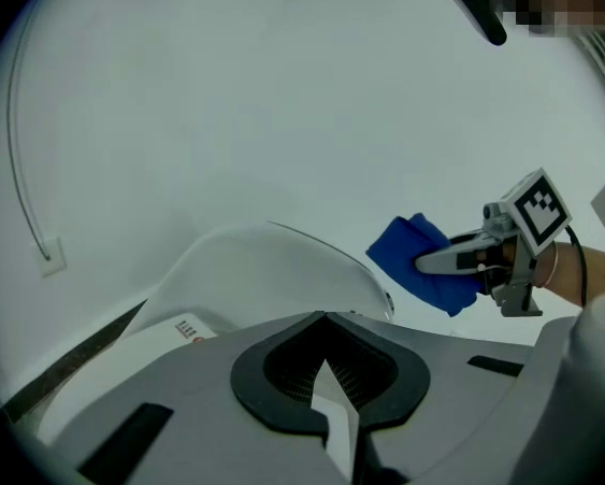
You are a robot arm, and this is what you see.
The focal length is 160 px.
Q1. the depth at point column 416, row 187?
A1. 43.1 centimeters.

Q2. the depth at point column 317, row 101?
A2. 43.1 centimeters.

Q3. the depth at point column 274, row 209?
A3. 59.1 centimeters.

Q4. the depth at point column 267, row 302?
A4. 26.2 centimeters.

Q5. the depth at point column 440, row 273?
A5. 15.4 centimeters.

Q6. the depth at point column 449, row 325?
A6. 51.6 centimeters.

